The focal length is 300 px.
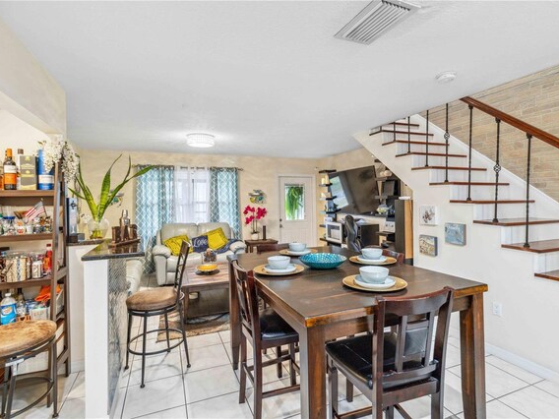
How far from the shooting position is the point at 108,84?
2.54 metres

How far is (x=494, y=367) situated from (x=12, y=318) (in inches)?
144

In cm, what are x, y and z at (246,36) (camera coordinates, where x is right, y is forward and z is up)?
(-20, 184, 105)

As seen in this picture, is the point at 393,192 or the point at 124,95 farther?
the point at 393,192

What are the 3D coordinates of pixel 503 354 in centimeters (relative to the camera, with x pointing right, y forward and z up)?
(190, 253, -123)

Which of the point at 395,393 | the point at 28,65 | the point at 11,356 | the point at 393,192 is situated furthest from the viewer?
the point at 393,192

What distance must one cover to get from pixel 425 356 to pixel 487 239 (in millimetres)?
1813

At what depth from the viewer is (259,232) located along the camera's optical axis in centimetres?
665

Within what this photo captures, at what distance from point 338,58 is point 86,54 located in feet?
5.59

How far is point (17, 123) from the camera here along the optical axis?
96.3 inches

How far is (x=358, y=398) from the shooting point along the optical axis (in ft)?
6.72

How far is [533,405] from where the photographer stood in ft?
6.35

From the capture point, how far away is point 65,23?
1.68m

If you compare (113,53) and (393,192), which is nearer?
(113,53)

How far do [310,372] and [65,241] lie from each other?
2.26 meters

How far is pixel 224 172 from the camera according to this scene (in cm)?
639

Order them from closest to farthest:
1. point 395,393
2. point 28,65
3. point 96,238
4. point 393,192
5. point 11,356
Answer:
point 395,393 < point 11,356 < point 28,65 < point 96,238 < point 393,192

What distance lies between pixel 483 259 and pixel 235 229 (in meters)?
4.68

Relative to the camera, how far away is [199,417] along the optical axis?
193cm

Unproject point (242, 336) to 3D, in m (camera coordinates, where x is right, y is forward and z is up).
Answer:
(-0.26, 2.12, -0.89)

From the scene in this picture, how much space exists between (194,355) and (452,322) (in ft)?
8.60

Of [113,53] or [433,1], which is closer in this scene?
[433,1]

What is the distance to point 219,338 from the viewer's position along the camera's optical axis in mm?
3064
